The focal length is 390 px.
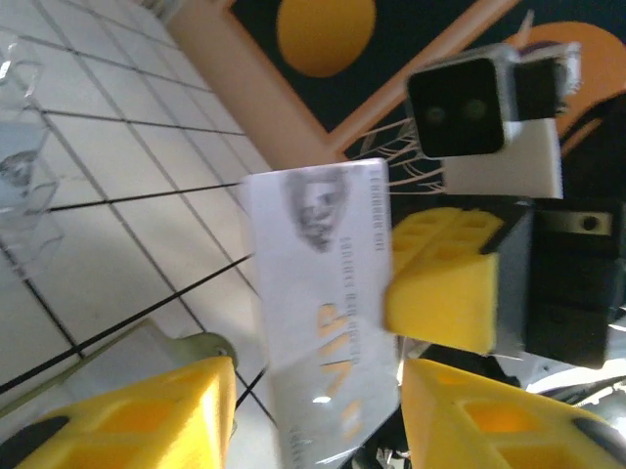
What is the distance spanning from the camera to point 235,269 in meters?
0.417

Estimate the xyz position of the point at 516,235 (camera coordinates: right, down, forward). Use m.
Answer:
(0.073, 0.000, 0.137)

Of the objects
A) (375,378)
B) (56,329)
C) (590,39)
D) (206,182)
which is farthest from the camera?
(590,39)

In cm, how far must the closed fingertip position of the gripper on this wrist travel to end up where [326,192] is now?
4.6

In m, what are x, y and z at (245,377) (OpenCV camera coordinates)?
(-0.056, 0.120, 0.328)

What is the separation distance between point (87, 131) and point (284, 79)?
0.434m

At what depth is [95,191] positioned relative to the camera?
12.76 inches

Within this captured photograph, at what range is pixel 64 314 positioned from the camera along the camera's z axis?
0.787 feet

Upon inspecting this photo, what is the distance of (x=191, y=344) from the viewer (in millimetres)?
302

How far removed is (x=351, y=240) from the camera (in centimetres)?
10.7

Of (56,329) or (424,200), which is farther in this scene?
(56,329)

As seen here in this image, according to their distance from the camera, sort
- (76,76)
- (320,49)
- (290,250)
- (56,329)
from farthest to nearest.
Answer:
(320,49), (76,76), (56,329), (290,250)

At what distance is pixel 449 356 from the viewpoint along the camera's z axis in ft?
1.243

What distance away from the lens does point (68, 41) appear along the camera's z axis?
0.434 m

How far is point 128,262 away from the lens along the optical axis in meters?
0.306

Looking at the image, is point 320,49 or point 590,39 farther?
point 320,49

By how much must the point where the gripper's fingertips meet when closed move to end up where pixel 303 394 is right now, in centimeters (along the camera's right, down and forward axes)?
(-0.3, 0.9, 1.2)

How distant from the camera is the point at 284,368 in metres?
0.102

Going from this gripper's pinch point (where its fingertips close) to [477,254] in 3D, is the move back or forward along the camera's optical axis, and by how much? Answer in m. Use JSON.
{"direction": "forward", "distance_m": 0.032}

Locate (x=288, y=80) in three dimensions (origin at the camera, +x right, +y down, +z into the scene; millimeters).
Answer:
(-43, -290, 716)

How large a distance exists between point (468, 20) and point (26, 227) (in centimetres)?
66.4

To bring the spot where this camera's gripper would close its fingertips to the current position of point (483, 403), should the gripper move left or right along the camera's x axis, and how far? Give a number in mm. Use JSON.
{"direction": "right", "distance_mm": 30}

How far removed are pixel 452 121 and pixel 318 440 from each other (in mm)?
139

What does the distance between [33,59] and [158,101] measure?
16.4 centimetres

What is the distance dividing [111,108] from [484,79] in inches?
15.62

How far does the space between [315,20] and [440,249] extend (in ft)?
2.227

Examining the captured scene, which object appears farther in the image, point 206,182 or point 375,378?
point 206,182
